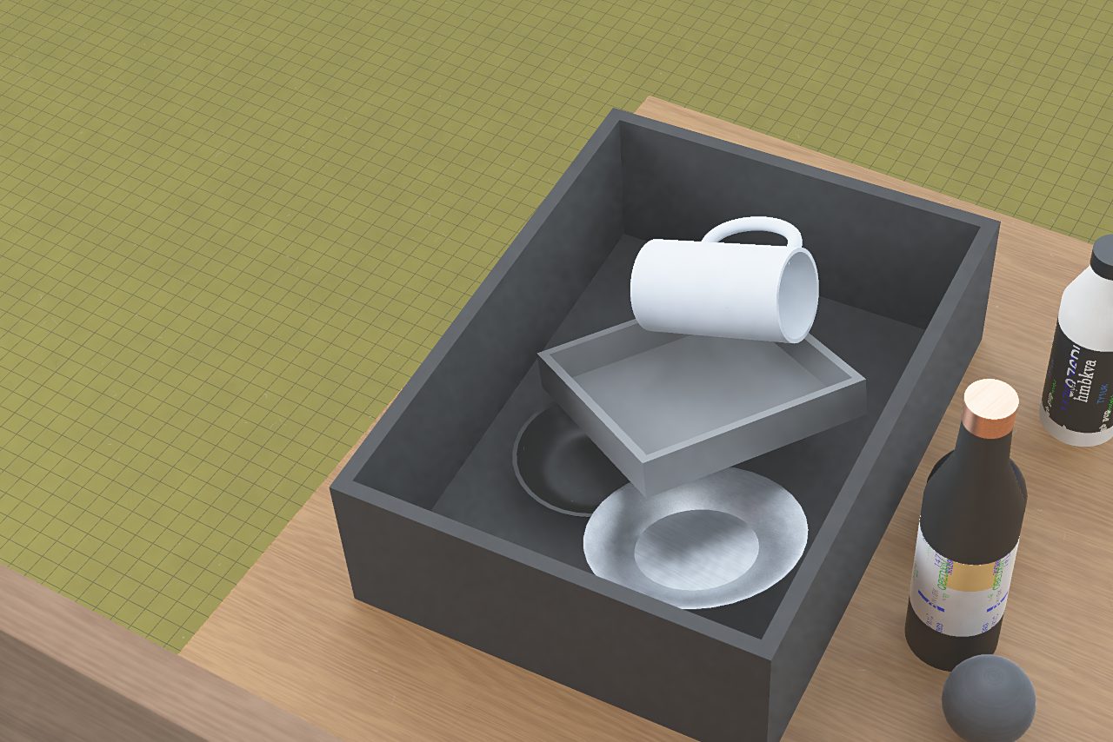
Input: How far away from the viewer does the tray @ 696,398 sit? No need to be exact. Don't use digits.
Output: four feet
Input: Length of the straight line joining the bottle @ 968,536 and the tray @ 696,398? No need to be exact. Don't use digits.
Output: one foot
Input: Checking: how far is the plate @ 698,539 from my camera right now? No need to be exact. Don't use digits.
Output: four feet
